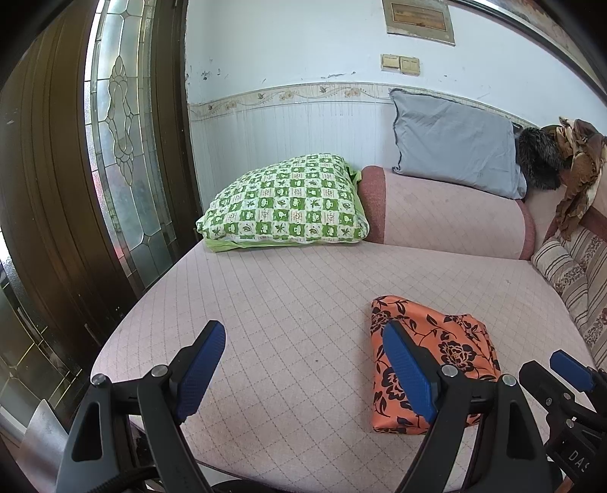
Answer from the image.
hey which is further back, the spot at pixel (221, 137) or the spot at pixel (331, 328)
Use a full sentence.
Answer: In terms of distance to the camera, between the spot at pixel (221, 137) and the spot at pixel (331, 328) the larger belongs to the spot at pixel (221, 137).
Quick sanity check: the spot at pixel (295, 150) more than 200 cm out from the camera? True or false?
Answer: false
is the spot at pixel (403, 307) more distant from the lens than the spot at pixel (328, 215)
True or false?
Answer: false
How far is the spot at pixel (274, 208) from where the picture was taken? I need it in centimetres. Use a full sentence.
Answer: Seen from the camera, the spot at pixel (274, 208) lies at a depth of 65.5 cm.
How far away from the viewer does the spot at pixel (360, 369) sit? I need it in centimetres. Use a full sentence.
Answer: In this image, the depth of the spot at pixel (360, 369) is roughly 35.8 cm.
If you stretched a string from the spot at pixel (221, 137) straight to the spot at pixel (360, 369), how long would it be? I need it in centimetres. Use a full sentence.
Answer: From the spot at pixel (221, 137) to the spot at pixel (360, 369) it is 119.9 cm.
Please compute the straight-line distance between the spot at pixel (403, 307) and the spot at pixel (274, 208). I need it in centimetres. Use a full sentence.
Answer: A straight line from the spot at pixel (403, 307) to the spot at pixel (274, 208) would be 43.9 cm long.
